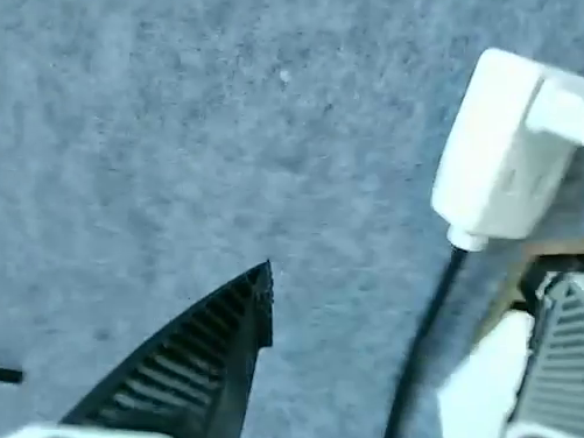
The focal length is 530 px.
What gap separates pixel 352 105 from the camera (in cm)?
16.4

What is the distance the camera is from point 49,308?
0.205m

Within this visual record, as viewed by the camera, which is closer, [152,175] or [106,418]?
[106,418]

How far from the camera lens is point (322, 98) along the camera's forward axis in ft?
0.539

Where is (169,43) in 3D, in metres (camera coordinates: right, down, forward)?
(-0.038, -0.055, 0.164)

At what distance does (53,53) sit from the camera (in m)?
0.171

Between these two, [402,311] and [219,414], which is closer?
[219,414]

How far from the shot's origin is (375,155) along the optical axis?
169mm

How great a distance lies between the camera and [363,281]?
187mm

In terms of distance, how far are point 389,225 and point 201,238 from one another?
6.6 cm

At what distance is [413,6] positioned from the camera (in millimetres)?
151

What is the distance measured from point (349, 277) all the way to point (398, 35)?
0.272ft

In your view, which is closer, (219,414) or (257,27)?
(219,414)

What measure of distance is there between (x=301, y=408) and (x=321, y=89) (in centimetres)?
12.5

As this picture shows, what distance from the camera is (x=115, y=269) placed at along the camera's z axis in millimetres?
195

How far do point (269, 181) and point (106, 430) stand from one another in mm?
109

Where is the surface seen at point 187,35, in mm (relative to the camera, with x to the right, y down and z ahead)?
(-32, -57, 163)
